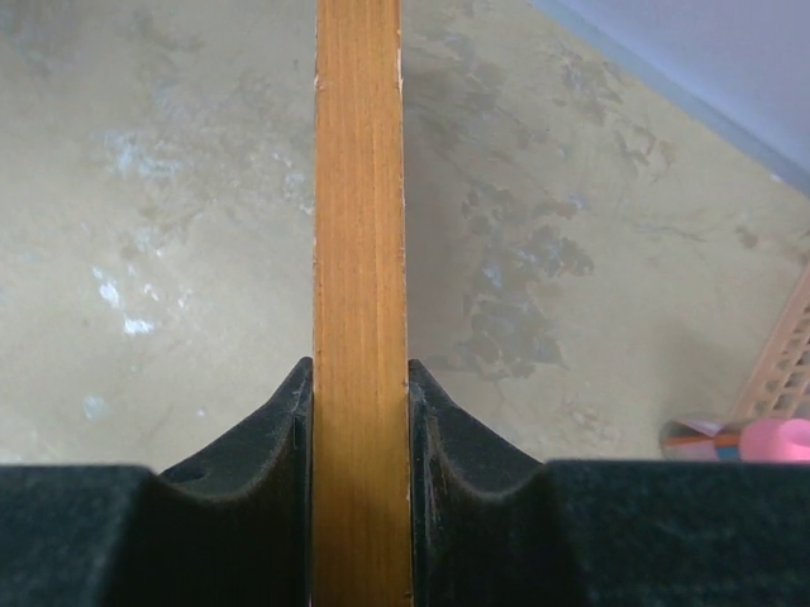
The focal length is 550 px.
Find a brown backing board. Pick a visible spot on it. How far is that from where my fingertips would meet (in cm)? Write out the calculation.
Where the fingertips would meet: at (362, 369), depth ≈ 15.0 cm
Brown backing board: at (360, 540), depth ≈ 11.1 cm
Ahead = object depth − fingertip depth = 11.1 − 15.0 = -3.9 cm
Right of the fingertips ≈ 0.0 cm
Down from the fingertips ≈ 3.1 cm
Total distance = √(ahead² + right² + down²) = √((-3.9)² + 0.0² + 3.1²) = 5.0 cm
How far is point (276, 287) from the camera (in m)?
0.45
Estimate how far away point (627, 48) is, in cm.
51.3
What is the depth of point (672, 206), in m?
0.49
